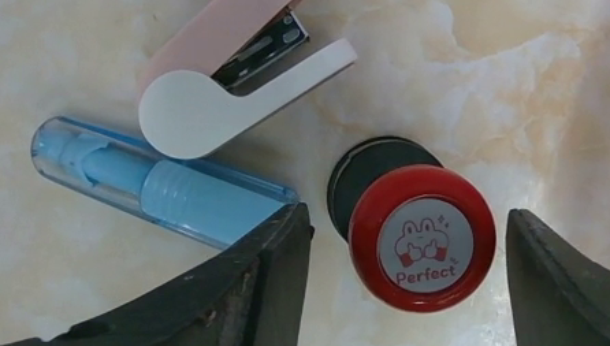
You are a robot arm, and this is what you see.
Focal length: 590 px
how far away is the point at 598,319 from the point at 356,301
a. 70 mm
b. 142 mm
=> b
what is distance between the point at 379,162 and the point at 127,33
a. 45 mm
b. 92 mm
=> b
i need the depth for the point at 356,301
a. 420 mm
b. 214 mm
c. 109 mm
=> b
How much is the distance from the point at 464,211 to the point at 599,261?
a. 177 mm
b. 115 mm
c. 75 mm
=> b
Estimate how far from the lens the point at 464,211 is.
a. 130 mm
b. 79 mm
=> a
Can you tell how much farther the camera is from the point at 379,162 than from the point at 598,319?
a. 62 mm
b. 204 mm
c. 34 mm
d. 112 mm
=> d
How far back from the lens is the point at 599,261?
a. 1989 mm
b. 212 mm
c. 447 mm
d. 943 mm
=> b
